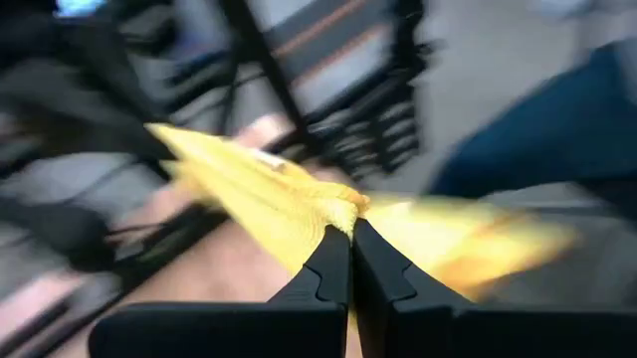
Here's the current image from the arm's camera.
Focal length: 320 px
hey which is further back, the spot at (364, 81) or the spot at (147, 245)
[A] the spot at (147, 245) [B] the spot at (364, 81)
[B] the spot at (364, 81)
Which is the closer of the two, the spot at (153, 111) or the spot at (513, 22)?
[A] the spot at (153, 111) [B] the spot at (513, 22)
[A] the spot at (153, 111)
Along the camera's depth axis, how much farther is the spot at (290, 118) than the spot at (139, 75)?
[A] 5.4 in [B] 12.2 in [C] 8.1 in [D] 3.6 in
[B] 12.2 in
